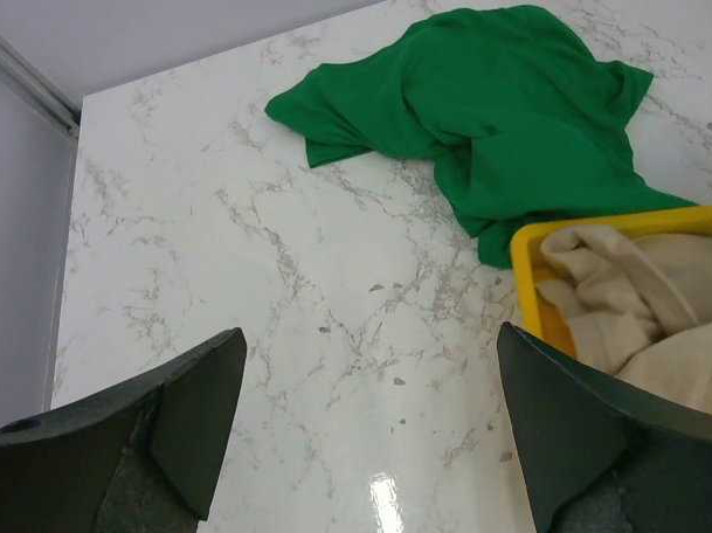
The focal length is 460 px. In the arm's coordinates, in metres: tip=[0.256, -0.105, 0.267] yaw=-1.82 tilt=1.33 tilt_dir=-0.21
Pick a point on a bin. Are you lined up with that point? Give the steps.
Bin: at (631, 227)
Where the gripper would land if lowered straight down: (426, 437)
Gap right in the picture ≈ 0.168 m
Gap up in the picture ≈ 0.138 m
Picture right, in the arm's axes = (cos(yaw), sin(yaw)) = (cos(-1.82), sin(-1.82)) = (-0.247, -0.969)
Picture up, in the arm's axes = (-sin(yaw), cos(yaw)) = (0.969, -0.247)
Move = gap right * picture right + gap up * picture up = 0.168 * (-0.247, -0.969) + 0.138 * (0.969, -0.247) = (0.092, -0.197) m
Target = tip + move = (0.256, -0.105) + (0.092, -0.197) = (0.348, -0.302) m
Length of the move = sqrt(0.092^2 + (-0.197)^2) = 0.217 m
Lined up (within 0.02 m)? 0.217 >= 0.02, so no
